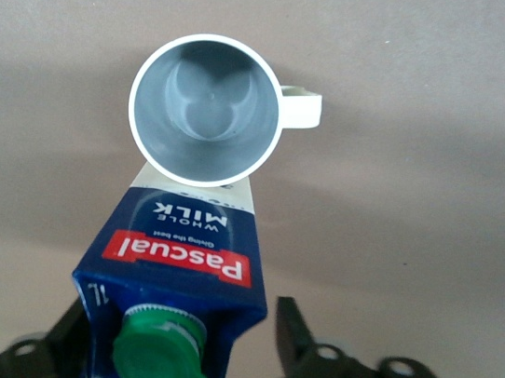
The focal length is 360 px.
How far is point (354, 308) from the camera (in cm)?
34.4
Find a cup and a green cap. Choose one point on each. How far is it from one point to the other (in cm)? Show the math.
Cup: at (210, 106), depth ≈ 28.5 cm
Green cap: at (160, 341), depth ≈ 11.8 cm
Difference across the image ≈ 11.4 cm
Depth difference = 28.5 - 11.8 = 16.7 cm
Total distance = √(difference across the image² + depth difference²) = √(11.4² + 16.7²) = 20.2 cm
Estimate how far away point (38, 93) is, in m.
0.287
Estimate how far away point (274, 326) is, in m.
0.355
